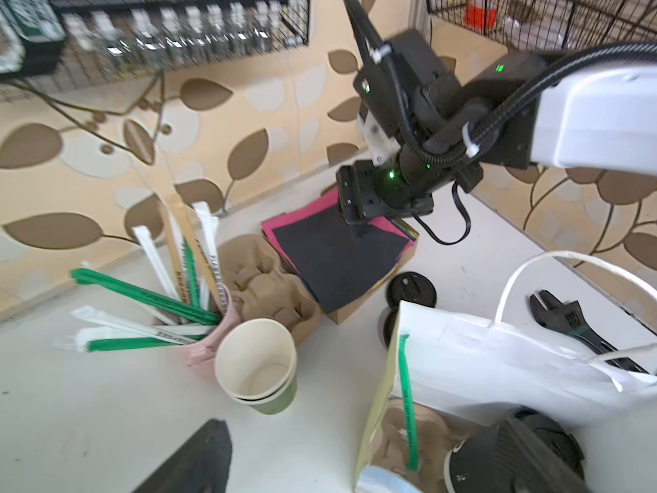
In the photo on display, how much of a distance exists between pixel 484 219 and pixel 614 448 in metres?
0.477

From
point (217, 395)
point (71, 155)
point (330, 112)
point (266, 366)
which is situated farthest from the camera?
point (330, 112)

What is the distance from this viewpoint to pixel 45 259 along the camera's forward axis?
581 mm

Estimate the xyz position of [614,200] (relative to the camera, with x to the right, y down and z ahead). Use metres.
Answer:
(0.514, -0.077, 0.510)

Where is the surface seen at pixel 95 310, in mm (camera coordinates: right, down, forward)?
(-202, 54, 300)

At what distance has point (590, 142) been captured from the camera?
0.182 m

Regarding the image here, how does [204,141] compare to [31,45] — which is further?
[204,141]

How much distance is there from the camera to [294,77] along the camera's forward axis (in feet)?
2.073

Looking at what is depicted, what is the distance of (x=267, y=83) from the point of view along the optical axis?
61.1 cm

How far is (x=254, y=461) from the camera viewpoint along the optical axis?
41.2cm

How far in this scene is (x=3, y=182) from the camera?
0.493 metres

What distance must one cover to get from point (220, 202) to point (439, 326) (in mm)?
578

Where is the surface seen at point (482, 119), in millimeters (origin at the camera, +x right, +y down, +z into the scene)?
(107, -82, 209)

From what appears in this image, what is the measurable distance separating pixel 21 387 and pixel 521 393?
661 mm

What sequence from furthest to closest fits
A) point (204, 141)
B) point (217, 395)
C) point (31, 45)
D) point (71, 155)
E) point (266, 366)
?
point (204, 141)
point (71, 155)
point (217, 395)
point (266, 366)
point (31, 45)

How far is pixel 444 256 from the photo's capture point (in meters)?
0.595

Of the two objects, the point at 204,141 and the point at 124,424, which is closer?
the point at 124,424

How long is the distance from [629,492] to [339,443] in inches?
12.03

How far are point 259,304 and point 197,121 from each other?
1.057 ft

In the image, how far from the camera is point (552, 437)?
0.908 feet

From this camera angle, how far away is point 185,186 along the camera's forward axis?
0.640m

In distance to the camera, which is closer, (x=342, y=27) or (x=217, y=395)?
(x=217, y=395)

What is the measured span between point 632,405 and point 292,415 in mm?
380
